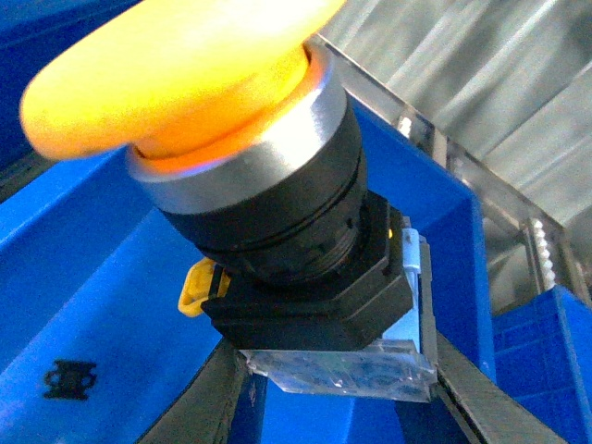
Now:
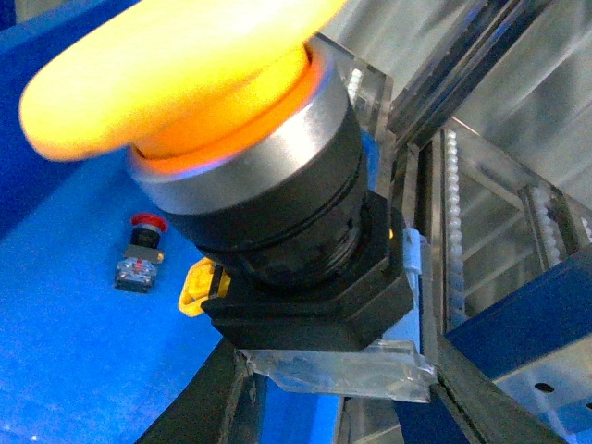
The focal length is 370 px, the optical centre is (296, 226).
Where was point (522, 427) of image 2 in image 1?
on the gripper
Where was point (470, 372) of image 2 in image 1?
on the gripper
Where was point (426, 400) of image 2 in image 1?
on the gripper
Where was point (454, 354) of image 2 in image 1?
on the gripper
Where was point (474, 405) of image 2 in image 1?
on the gripper
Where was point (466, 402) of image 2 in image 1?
on the gripper
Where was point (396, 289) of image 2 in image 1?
on the gripper
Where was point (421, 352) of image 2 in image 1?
on the gripper
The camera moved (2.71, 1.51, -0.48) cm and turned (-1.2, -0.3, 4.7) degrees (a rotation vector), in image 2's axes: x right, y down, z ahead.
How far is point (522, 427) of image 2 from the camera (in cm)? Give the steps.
In image 1: it moves with the camera, so can't triangulate
Depth by eye ≈ 6.1 cm
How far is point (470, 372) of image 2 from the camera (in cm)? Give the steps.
In image 1: it moves with the camera, so can't triangulate
Depth by eye ≈ 7.1 cm
